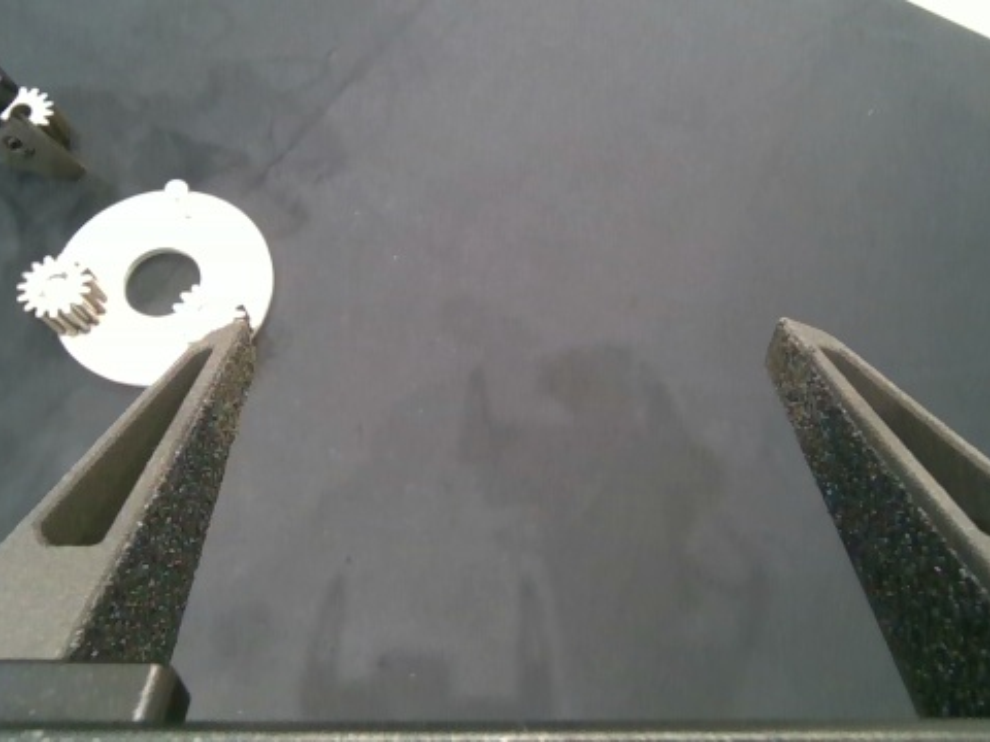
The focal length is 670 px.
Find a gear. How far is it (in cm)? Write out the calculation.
Pixel: (60, 295)
Endpoints: (29, 270), (98, 318)
Span in pixels = sqrt((98 - 29)**2 + (318 - 270)**2) = 84 px
Actual span ~ 5.0 cm
Depth = focal length * actual span / span in pixels = 670 * 5.0 / 84 = 39.9 cm
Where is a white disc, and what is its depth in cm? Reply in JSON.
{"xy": [172, 219], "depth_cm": 43.7}
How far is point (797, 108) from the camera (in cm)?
51.0
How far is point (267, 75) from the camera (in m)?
0.496
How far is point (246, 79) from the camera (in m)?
0.494
